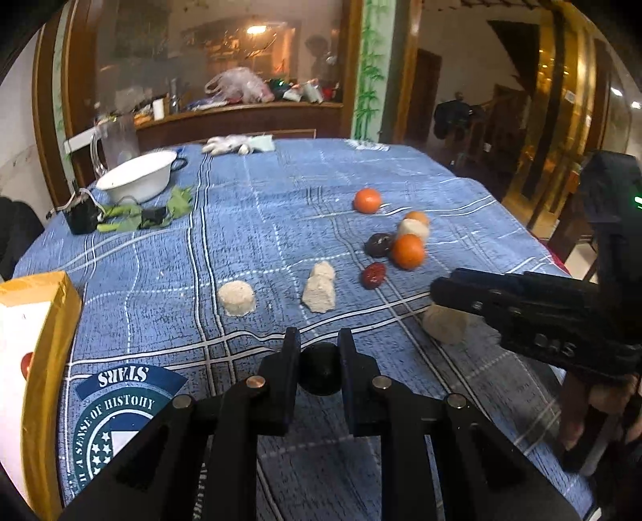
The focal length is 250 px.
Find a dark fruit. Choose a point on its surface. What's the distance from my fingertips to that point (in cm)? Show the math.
Where the fingertips would meet: at (318, 335), depth ≈ 13.1 cm
Dark fruit: at (373, 275), depth ≈ 20.8 cm
Ahead = object depth − fingertip depth = 20.8 − 13.1 = 7.7 cm
Right of the fingertips ≈ 4.7 cm
Down from the fingertips ≈ -3.1 cm
Total distance = √(ahead² + right² + down²) = √(7.7² + 4.7² + (-3.1)²) = 9.5 cm
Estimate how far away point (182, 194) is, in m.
0.303
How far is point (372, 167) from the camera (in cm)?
44.8
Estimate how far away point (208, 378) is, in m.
0.139
